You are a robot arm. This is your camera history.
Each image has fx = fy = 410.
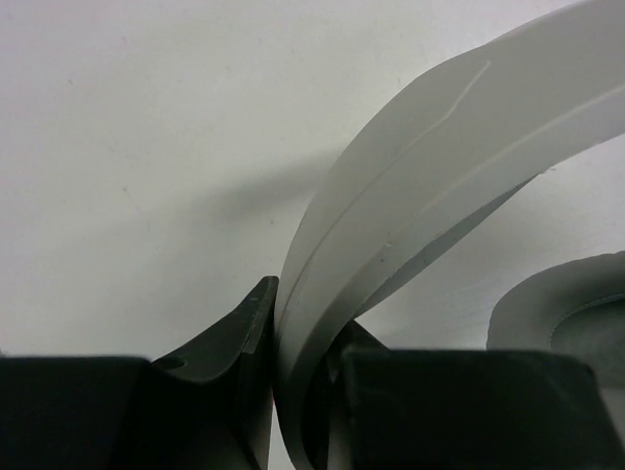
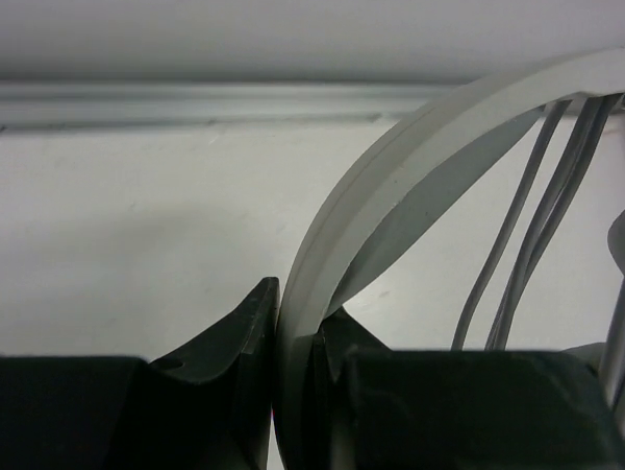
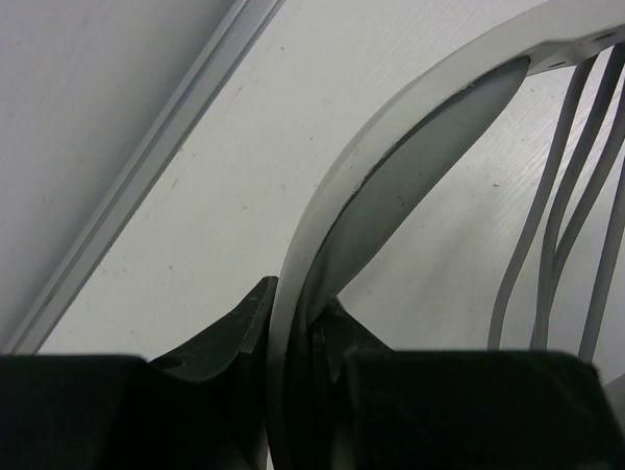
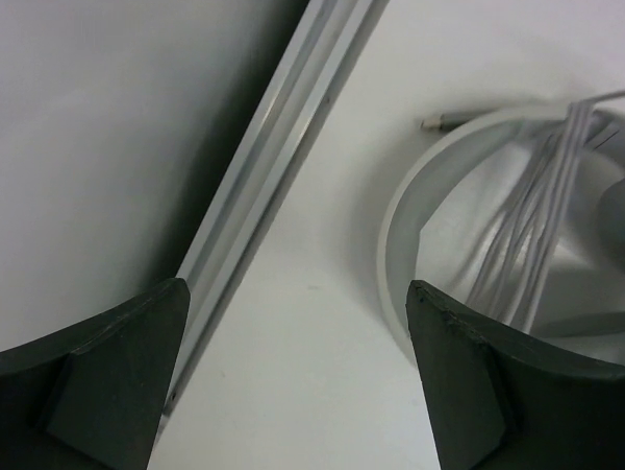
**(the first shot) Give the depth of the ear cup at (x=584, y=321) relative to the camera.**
16.7 centimeters

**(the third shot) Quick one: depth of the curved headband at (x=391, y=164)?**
8.8 centimeters

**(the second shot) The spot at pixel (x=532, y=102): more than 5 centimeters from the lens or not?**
yes

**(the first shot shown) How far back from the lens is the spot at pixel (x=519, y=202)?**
30.0 centimeters

